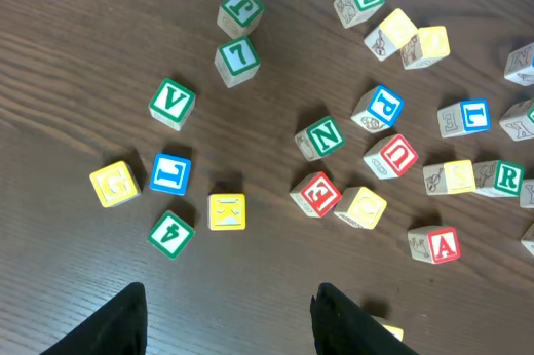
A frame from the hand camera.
After a horizontal mirror of the image, is the blue-faced cube at (376, 113) found to the right or left of the yellow cube at (114, 183)? Return JSON.

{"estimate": "left"}

To reach the yellow block at (226, 203) starting at the yellow cube at (114, 183), which would be the wrong way to move in the image, left or right? Return JSON.

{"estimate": "left"}

If the camera had to face the blue-faced cube at (376, 113) squarely, which way would it rotate, right or left? Return JSON.

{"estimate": "right"}

